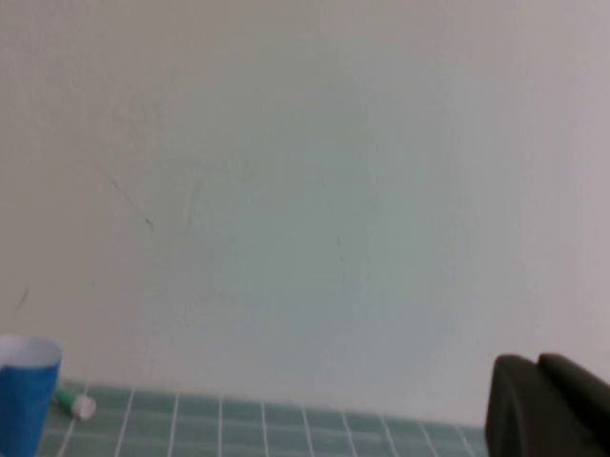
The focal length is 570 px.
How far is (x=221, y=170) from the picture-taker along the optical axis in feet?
1.959

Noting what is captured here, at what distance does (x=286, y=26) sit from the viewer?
568mm

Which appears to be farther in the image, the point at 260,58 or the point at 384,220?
the point at 384,220

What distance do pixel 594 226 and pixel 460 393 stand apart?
0.258m

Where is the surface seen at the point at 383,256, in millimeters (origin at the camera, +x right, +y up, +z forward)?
(97, -24, 654)

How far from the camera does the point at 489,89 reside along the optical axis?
61.2 cm

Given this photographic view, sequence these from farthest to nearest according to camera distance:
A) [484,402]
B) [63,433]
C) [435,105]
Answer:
[484,402]
[435,105]
[63,433]

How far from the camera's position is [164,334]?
64.5 cm

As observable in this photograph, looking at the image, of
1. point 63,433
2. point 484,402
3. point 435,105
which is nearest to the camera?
point 63,433

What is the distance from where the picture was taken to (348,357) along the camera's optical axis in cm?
68.9

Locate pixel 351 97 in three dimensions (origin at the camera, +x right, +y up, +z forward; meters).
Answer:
(0.055, 0.143, 0.596)

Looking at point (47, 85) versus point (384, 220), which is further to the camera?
point (384, 220)

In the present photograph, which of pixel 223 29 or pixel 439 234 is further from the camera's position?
pixel 439 234

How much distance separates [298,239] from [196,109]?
0.175 metres

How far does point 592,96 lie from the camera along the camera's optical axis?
632 millimetres

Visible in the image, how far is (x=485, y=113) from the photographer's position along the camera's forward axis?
0.620 meters

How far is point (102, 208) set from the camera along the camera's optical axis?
1.947 feet

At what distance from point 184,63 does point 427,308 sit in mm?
386

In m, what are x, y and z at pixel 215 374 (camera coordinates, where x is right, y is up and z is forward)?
(-0.095, -0.161, 0.669)

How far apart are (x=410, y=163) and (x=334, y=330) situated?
0.697 feet

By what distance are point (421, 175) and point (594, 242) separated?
233 mm

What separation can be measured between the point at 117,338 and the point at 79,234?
12.4 centimetres

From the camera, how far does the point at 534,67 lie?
613 mm
